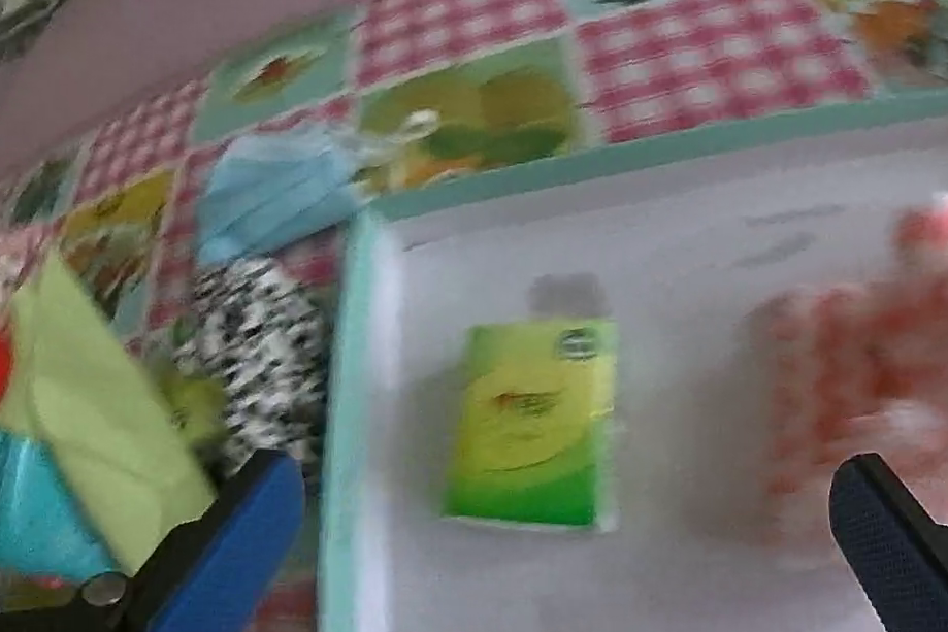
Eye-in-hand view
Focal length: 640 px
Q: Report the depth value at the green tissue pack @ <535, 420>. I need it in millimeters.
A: 180 millimeters
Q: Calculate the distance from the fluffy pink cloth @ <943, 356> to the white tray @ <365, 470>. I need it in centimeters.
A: 17.9 centimeters
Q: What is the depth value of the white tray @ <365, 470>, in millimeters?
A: 199 millimeters
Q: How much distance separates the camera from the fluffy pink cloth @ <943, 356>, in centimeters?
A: 13.9 centimeters
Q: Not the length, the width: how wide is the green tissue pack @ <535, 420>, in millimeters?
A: 46 millimeters
